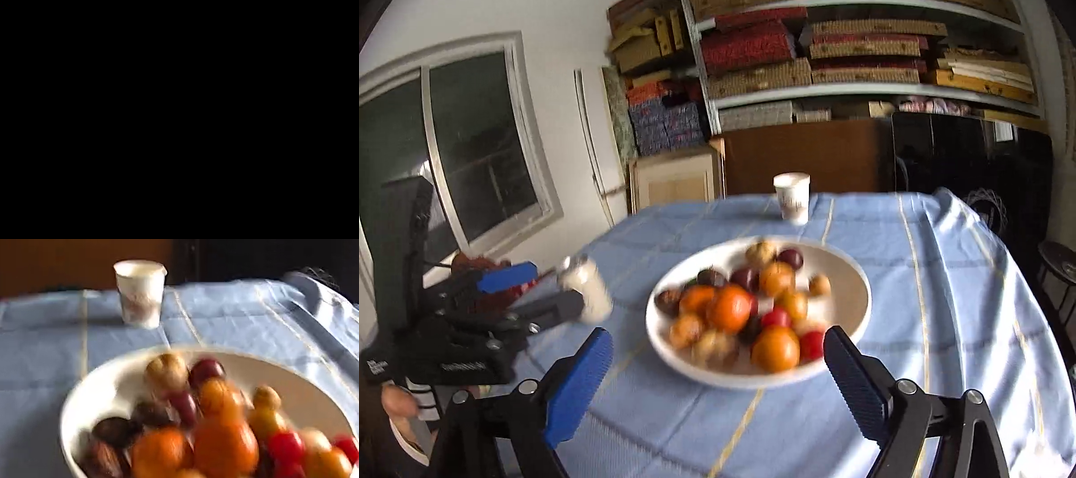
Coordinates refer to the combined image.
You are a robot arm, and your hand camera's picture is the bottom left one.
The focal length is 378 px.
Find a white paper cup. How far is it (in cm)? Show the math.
Pixel: (140, 294)
Endpoints: (118, 294), (162, 294)
Span in the image = 162 - 118 = 44 px
Actual span ≈ 6.3 cm
Distance = focal length × actual span / span in the image = 378 × 6.3 / 44 = 54.1 cm
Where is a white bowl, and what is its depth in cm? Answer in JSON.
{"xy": [85, 407], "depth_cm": 33.8}
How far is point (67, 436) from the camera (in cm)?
29.3
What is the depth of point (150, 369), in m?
0.376
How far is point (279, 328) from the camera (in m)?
0.556
